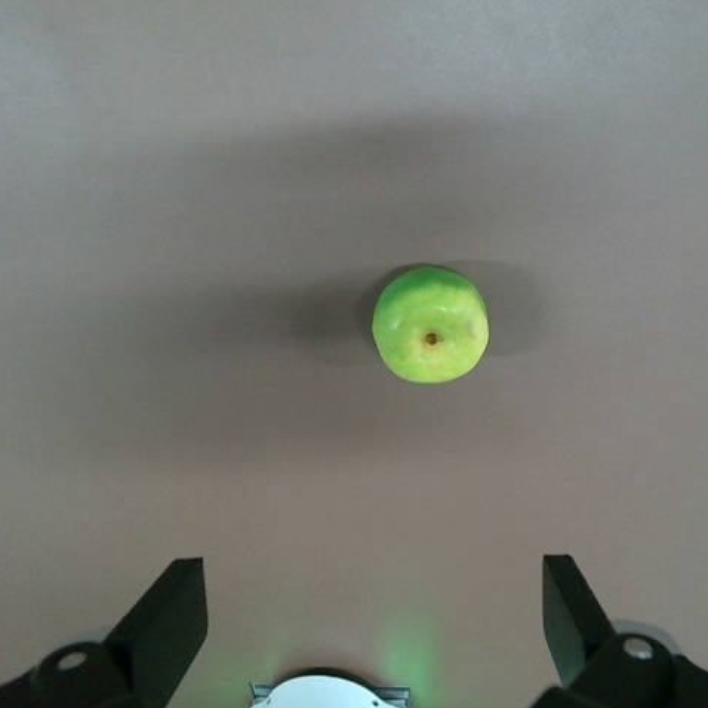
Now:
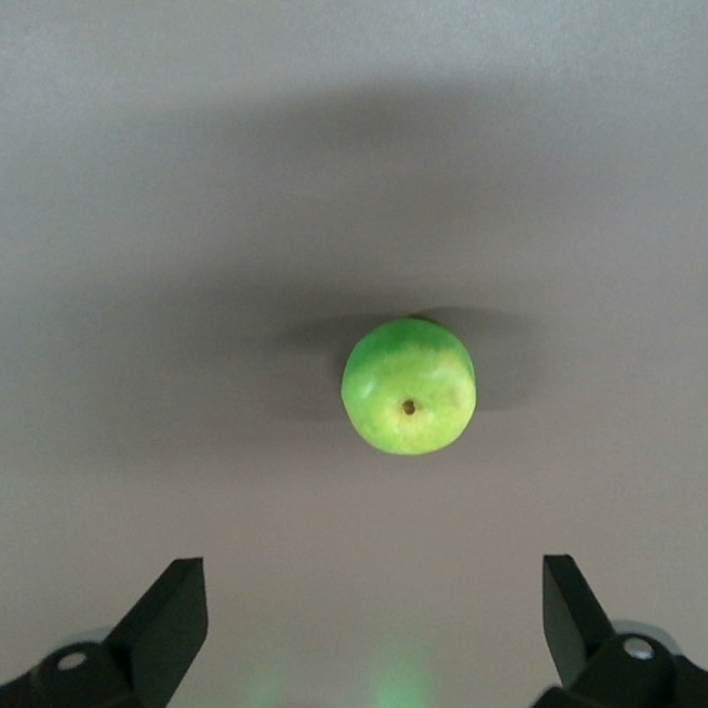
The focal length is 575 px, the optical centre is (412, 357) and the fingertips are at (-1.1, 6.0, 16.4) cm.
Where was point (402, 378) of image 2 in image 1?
[426, 311]
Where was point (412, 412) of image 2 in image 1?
[434, 342]
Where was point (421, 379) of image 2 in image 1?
[443, 313]
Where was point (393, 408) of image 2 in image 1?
[418, 338]
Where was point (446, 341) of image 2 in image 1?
[464, 283]
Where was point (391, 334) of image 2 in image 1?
[417, 276]
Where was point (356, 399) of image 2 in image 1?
[386, 330]
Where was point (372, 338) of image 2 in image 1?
[400, 280]
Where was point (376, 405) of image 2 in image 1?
[404, 335]
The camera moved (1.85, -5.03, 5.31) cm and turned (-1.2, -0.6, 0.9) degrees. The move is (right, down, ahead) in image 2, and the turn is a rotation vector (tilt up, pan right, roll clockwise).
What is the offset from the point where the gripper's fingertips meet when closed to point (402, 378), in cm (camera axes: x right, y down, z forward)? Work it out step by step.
Same point in image 1: (426, 311)
Lens distortion: small
Corrected for the turn = (426, 311) rotated by (1.2, 0.6, -0.9) degrees = (431, 299)
Disparity in y = 299 - 378 = -79 px
Pixels from centre = 299 - 357 = -58 px
Depth = (focal length * move down - pixels from centre * move ahead) / disparity = (575 * (-5.03) - (-58) * 5.31) / (-79) = (-2892.25 - (-307.98)) / (-79) = -2584.27 / (-79) = 32.7 cm
Right of the camera = (x - centre x) * depth / focal length = (402 - 412) * 32.7 / 575 = -0.6 cm
Down from the camera = (y - centre y) * depth / focal length = (378 - 357) * 32.7 / 575 = 1.2 cm
Offset = (right, down, depth) - fingertips = (-0.6, 1.2, 32.7) - (-1.1, 6.0, 16.4) = (0.5, -4.8, 16.3) cm
If I closed now, would that point be between the fingertips? no
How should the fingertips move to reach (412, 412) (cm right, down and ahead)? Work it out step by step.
Same point in image 1: (434, 342)
Lens distortion: small
Corrected for the turn = (434, 342) rotated by (1.2, 0.6, -0.9) degrees = (440, 330)
Disparity in y = 330 - 412 = -82 px
Pixels from centre = 330 - 357 = -27 px
Depth = (focal length * move down - pixels from centre * move ahead) / disparity = (575 * (-5.03) - (-27) * 5.31) / (-82) = (-2892.25 - (-143.37)) / (-82) = -2748.88 / (-82) = 33.5 cm
Right of the camera = (x - centre x) * depth / focal length = (412 - 412) * 33.5 / 575 = 0.0 cm
Down from the camera = (y - centre y) * depth / focal length = (412 - 357) * 33.5 / 575 = 3.2 cm
Offset = (right, down, depth) - fingertips = (0.0, 3.2, 33.5) - (-1.1, 6.0, 16.4) = (1.1, -2.8, 17.1) cm
If I closed now, would that point be between the fingertips? no
